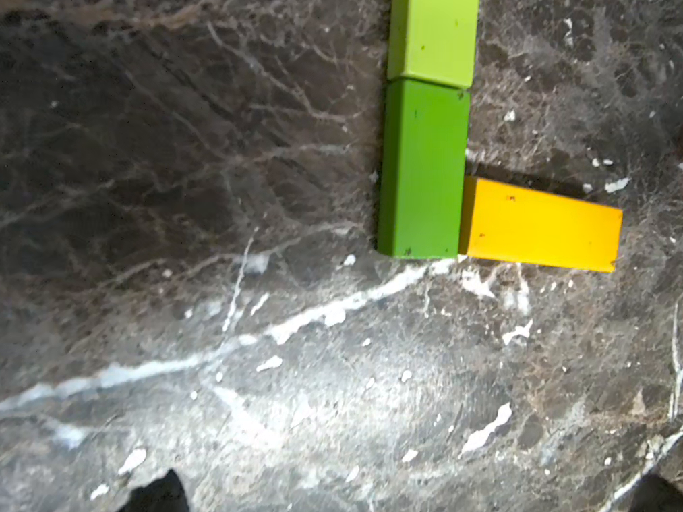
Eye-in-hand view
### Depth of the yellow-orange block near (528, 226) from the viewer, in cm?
19.4 cm.

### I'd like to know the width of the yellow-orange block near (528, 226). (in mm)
29 mm.

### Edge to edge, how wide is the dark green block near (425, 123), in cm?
3.2 cm.

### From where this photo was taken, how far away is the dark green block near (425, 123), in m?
0.167 m.

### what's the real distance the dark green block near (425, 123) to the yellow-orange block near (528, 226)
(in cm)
6.3 cm.

